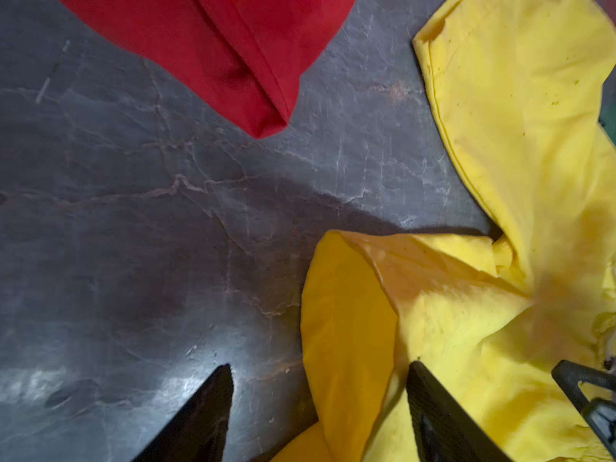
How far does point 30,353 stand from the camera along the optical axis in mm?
100

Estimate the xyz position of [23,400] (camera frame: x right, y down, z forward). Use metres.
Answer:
(-0.103, 0.058, 0.099)

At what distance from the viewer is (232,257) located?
13.2cm

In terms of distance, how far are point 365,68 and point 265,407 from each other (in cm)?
19.8

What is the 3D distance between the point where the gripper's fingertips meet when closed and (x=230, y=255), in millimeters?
68

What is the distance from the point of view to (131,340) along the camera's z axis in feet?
0.372

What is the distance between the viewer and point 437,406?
0.071 meters

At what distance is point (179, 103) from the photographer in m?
0.119

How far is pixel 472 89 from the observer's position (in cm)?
21.7

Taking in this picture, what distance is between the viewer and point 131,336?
0.372ft

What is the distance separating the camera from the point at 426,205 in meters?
0.198

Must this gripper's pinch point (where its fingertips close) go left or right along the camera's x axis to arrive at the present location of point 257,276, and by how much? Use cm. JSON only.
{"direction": "left", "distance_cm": 3.0}

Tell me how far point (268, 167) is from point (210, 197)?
0.108ft

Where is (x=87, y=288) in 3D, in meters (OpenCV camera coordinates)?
(-0.087, 0.021, 0.106)

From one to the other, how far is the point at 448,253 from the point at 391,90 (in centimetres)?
11.7

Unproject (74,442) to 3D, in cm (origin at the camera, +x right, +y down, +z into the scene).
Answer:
(-9.1, 7.7, 10.6)

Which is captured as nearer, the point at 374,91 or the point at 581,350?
the point at 374,91

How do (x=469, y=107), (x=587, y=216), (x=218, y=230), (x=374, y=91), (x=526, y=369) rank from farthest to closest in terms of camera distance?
1. (x=587, y=216)
2. (x=526, y=369)
3. (x=469, y=107)
4. (x=374, y=91)
5. (x=218, y=230)

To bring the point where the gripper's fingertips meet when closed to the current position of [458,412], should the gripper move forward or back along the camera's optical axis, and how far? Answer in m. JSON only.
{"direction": "back", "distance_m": 0.027}

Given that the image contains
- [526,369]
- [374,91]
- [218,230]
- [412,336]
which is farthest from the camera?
[526,369]

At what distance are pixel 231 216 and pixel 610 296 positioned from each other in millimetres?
468

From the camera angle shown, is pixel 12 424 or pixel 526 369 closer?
pixel 12 424

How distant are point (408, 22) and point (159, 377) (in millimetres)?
253

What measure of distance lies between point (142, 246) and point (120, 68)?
0.225 feet

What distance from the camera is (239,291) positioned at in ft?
0.438

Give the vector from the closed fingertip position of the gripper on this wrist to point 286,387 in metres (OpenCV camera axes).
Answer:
(-0.015, 0.032, 0.053)

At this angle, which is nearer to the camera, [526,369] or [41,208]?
[41,208]
